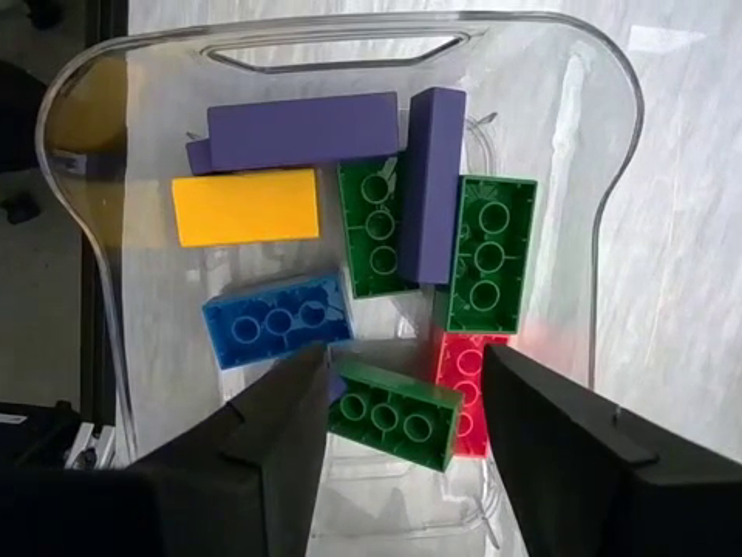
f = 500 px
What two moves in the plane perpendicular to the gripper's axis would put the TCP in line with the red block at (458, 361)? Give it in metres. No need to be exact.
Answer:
Shift 0.03 metres to the right and 0.06 metres down.
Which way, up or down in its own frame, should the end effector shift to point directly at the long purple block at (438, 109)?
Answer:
It's up in the gripper's frame.
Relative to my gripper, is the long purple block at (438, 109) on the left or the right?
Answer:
Right, judging by the image.
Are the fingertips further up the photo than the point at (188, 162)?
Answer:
No.
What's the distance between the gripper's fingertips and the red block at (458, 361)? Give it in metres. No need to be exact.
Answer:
The red block at (458, 361) is 0.13 metres away.
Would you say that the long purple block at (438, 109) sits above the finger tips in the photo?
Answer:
Yes.
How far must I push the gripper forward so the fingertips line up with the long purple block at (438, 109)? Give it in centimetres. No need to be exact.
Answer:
Still 11 centimetres.
